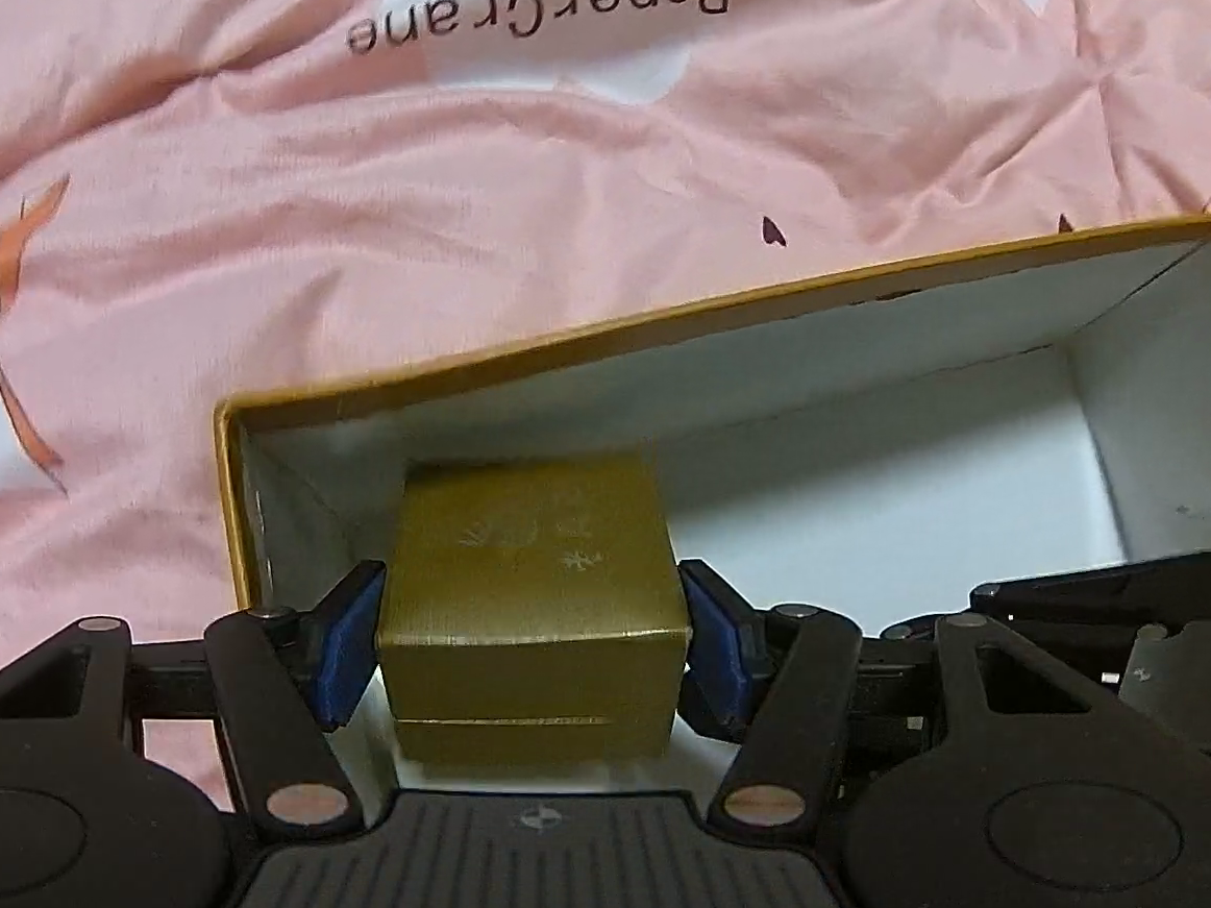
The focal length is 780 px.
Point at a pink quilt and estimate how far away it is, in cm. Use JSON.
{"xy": [433, 198], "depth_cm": 28.0}
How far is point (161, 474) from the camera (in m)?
0.205
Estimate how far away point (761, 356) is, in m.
0.187
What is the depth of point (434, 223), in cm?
27.6
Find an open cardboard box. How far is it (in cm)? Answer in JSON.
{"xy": [730, 302], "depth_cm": 14.9}
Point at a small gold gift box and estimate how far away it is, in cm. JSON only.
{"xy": [532, 584], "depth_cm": 13.5}
